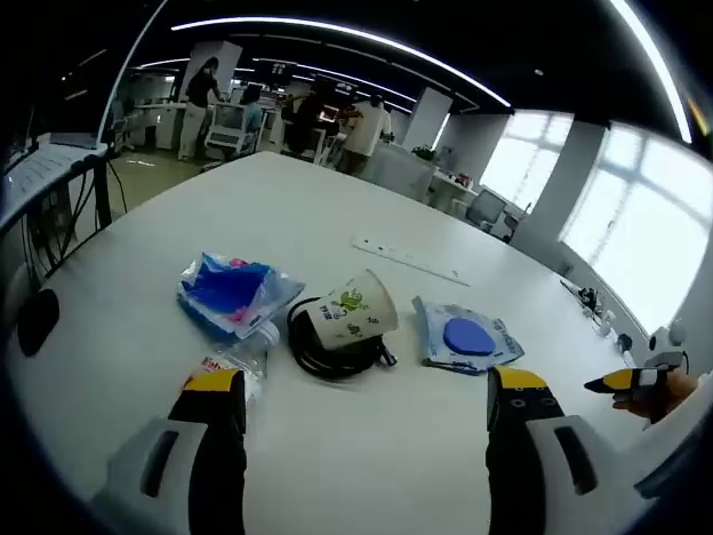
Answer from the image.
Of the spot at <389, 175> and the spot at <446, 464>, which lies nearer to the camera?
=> That would be the spot at <446, 464>.
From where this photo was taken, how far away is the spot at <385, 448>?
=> That's 0.18 m.
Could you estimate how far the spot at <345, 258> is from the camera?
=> 0.43 m.
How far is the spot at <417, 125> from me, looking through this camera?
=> 4.84 m or so.
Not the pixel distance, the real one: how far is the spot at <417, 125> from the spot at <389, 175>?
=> Looks like 4.38 m.
